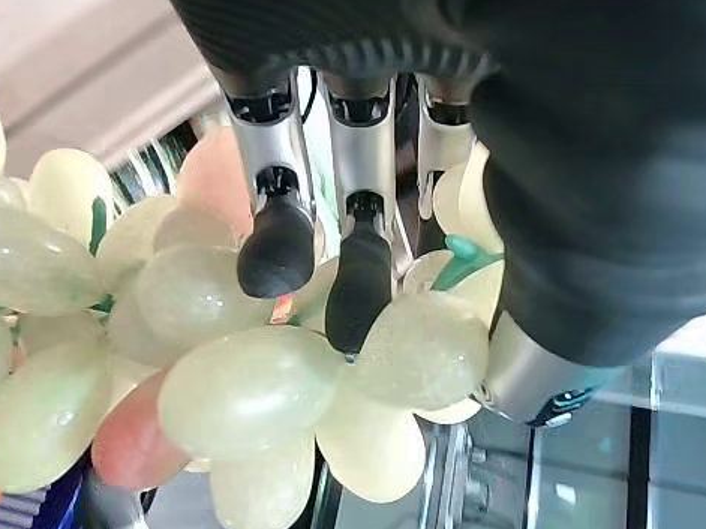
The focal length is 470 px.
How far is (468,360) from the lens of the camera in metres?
0.090

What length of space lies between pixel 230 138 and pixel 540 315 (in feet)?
0.366

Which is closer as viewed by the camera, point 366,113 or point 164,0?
point 366,113

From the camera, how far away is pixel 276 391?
0.349 ft

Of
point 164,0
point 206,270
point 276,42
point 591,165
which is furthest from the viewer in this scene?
point 164,0

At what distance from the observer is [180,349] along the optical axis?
0.116 m

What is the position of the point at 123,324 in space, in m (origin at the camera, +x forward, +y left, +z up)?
(0.118, 0.055, -0.015)

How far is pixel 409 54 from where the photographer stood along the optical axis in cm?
7.2

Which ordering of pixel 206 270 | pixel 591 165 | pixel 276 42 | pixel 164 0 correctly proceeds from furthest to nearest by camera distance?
1. pixel 164 0
2. pixel 206 270
3. pixel 276 42
4. pixel 591 165

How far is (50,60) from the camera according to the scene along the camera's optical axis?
1.334 ft

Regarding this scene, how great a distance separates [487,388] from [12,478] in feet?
0.403

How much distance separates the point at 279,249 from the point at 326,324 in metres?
0.020

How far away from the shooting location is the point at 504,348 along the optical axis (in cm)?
8.6

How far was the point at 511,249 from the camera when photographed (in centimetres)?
7.3

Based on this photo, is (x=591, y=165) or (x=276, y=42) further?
(x=276, y=42)

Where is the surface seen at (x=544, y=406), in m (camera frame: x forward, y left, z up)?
(0.087, -0.038, -0.028)

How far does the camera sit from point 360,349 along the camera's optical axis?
0.102 metres

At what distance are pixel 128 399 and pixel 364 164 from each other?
86 millimetres

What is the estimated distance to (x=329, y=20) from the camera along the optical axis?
0.073 meters

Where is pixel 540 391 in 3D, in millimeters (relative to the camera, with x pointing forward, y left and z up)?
(84, -35, -24)

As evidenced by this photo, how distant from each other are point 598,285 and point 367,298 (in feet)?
0.171

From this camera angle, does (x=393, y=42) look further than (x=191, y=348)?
No

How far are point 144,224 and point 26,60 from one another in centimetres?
37.1
